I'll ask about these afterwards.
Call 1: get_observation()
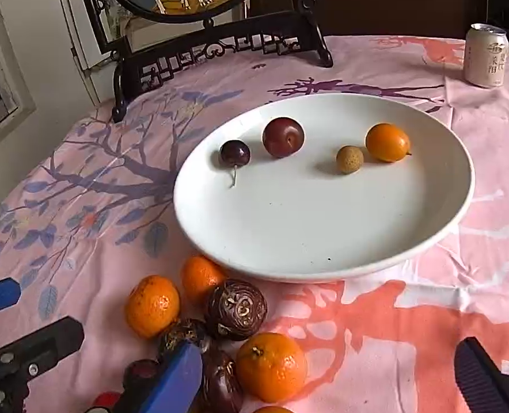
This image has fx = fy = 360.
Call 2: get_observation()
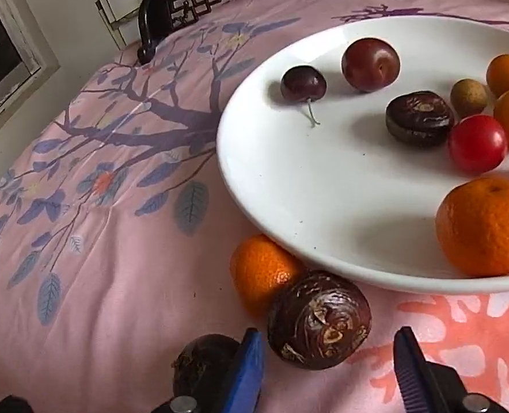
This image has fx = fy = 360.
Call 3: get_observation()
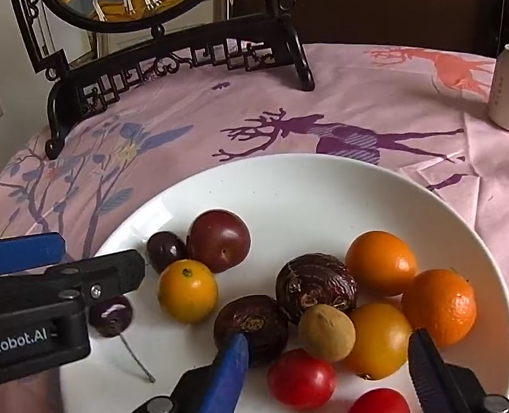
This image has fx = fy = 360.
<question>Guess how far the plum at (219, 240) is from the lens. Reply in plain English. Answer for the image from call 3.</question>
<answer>Approximately 21.2 cm.</answer>
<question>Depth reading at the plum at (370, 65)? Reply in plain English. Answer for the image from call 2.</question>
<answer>Its depth is about 21.5 cm.</answer>
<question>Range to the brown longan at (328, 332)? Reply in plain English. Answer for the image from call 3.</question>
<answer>Its depth is about 13.6 cm.</answer>
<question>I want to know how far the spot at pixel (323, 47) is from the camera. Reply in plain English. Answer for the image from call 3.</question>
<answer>Somewhere near 55.0 cm.</answer>
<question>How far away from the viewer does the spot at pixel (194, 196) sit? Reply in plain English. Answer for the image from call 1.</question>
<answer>Somewhere near 31.1 cm.</answer>
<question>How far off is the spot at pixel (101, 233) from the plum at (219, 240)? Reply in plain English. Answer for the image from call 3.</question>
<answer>About 14.6 cm.</answer>
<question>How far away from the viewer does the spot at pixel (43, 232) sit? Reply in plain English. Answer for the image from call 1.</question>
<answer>I'd say 39.1 cm.</answer>
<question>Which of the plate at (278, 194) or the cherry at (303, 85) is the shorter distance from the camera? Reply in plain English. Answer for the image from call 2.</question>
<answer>The plate, I think.</answer>
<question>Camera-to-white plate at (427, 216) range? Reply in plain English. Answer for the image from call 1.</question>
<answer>Estimated at 24.8 cm.</answer>
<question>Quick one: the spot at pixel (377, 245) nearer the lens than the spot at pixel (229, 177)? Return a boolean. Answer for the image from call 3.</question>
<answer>True</answer>
